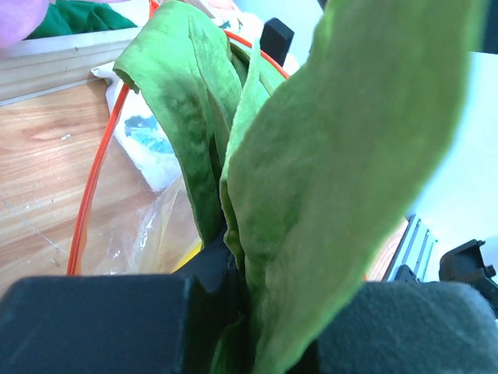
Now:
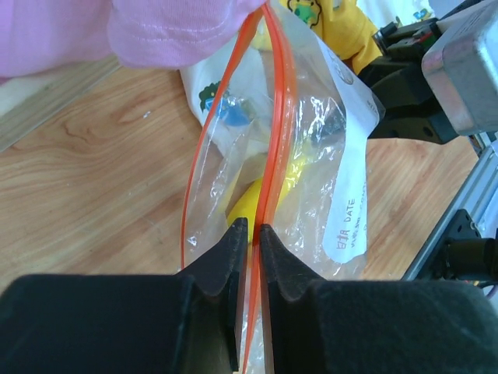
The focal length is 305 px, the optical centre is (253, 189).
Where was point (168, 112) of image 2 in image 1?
[91, 139]
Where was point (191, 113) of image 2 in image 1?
[115, 143]
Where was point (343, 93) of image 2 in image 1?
moved
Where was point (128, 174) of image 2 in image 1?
[30, 187]
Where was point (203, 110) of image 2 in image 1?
[128, 136]
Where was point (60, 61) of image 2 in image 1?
out of view
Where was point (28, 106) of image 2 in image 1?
out of view
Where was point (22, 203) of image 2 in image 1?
out of view
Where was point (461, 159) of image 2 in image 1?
hidden
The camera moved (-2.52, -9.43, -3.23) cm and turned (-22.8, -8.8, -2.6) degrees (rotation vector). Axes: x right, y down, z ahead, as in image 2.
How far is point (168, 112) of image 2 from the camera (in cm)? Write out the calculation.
Same point in image 1: (91, 139)
Lens distortion: small
With the camera's turn undone = (91, 139) rotated by (22.8, 8.8, 2.6) degrees = (132, -1)
Shift in y = -1 - 112 = -113 px
Pixels from centre = -1 - 189 = -190 px
Depth = (focal length × move down - pixels from centre × move ahead) / shift = (305 × (-9.43) - (-190) × (-3.23)) / (-113) = (-2876.15 - 613.7) / (-113) = -3489.85 / (-113) = 30.9 cm
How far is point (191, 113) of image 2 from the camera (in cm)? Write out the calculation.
Same point in image 1: (115, 143)
Lens distortion: small
With the camera's turn undone = (115, 143) rotated by (22.8, 8.8, 2.6) degrees = (157, 4)
Shift in y = 4 - 113 = -109 px
Pixels from centre = 4 - 189 = -185 px
Depth = (focal length × move down - pixels from centre × move ahead) / shift = (305 × (-9.43) - (-185) × (-3.23)) / (-109) = (-2876.15 - 597.55) / (-109) = -3473.7 / (-109) = 31.9 cm
